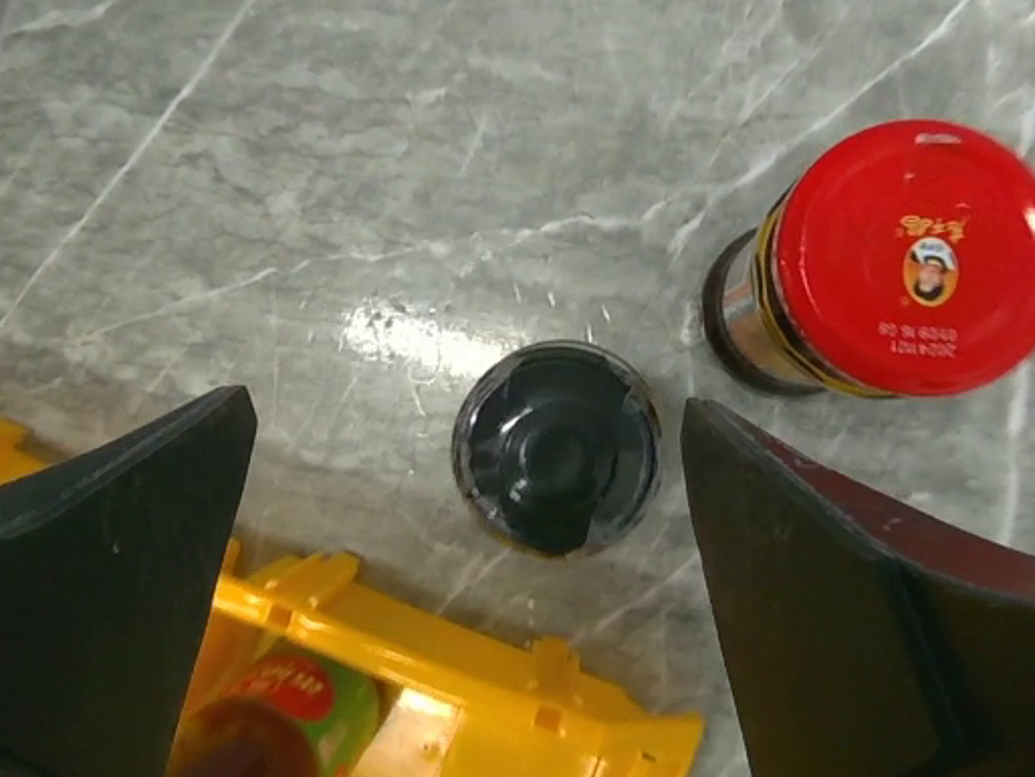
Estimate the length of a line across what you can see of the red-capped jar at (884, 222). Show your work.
Actual size ≈ 6.4 cm
Edges: (884, 124), (884, 396)
Size in pixels = 396 − 124 = 272 px
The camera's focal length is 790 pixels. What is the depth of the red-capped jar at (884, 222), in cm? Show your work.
Distance from the camera = focal length × actual size / size in pixels = 790 × 6.4 / 272 = 18.6 cm
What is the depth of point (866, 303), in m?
0.182
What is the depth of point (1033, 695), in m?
0.054
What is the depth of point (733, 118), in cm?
32.5
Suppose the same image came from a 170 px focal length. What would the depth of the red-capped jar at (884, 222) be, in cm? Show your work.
Distance from the camera = focal length × actual size / size in pixels = 170 × 6.4 / 272 = 4.0 cm
